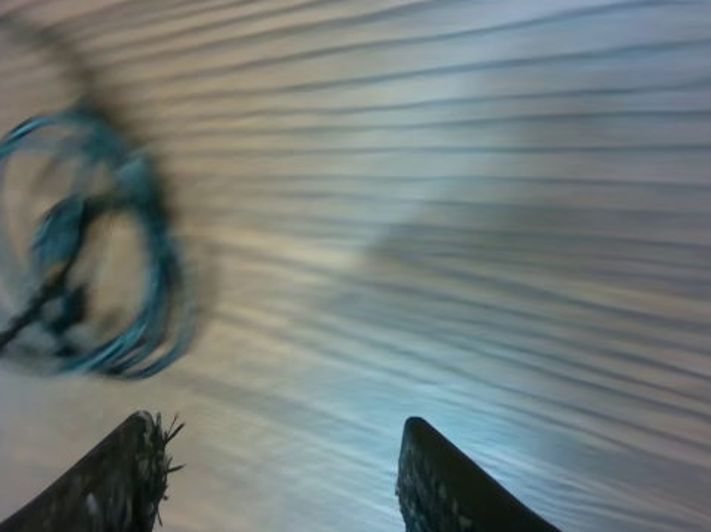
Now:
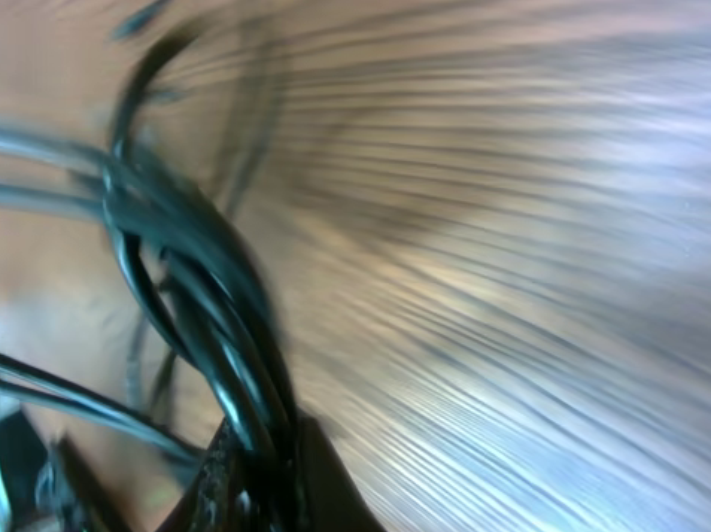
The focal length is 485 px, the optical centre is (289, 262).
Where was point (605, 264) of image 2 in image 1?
[358, 184]
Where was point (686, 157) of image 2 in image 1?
[398, 65]
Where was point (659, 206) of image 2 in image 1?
[388, 117]
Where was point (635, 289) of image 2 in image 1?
[387, 203]
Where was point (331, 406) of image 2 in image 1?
[151, 398]
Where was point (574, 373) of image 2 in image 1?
[356, 298]
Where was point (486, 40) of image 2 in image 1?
out of view
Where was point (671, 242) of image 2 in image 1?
[404, 150]
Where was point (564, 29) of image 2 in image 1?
out of view
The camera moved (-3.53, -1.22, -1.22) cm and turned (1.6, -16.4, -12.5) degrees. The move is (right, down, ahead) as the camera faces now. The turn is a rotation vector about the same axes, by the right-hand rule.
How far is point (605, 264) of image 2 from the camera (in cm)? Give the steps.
In image 1: (358, 184)
Lens distortion: small
With the camera's turn undone = (358, 184) rotated by (-1.6, 16.4, 12.5) degrees = (524, 226)
Shift in x = 524 - 605 = -81 px
Pixels from centre = 524 - 289 = 235 px
Depth = (focal length * move right - pixels from centre * move ahead) / shift = (485 * (-3.53) - 235 * (-1.22)) / (-81) = (-1712.05 - (-286.7)) / (-81) = -1425.35 / (-81) = 17.6 cm
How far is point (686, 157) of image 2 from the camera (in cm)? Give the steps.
In image 1: (398, 65)
Lens distortion: small
With the camera's turn undone = (398, 65) rotated by (-1.6, 16.4, 12.5) degrees = (601, 104)
Shift in x = 601 - 686 = -85 px
Pixels from centre = 601 - 289 = 312 px
Depth = (focal length * move right - pixels from centre * move ahead) / shift = (485 * (-3.53) - 312 * (-1.22)) / (-85) = (-1712.05 - (-380.64)) / (-85) = -1331.41 / (-85) = 15.7 cm
